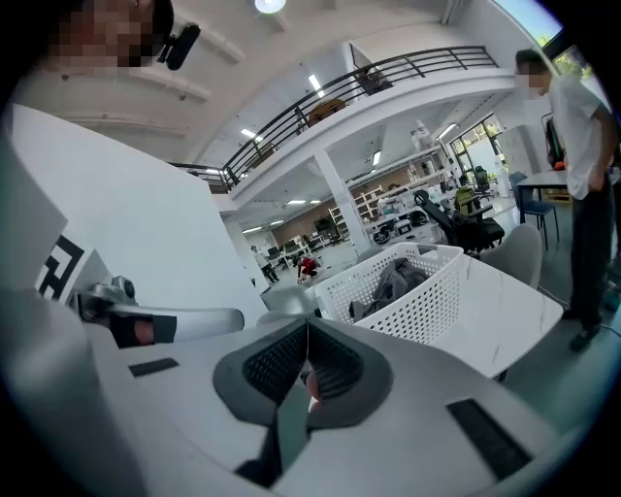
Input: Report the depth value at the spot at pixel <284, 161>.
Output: 276 cm.
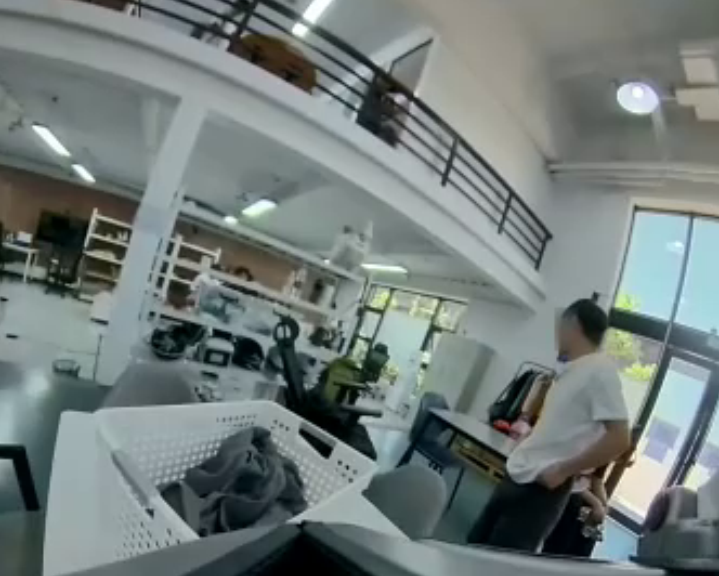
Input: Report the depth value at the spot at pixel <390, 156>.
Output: 332 cm.
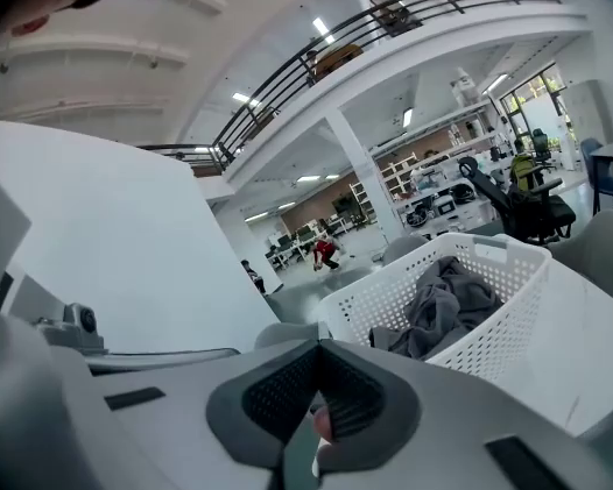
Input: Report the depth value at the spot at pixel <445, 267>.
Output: 33 cm.
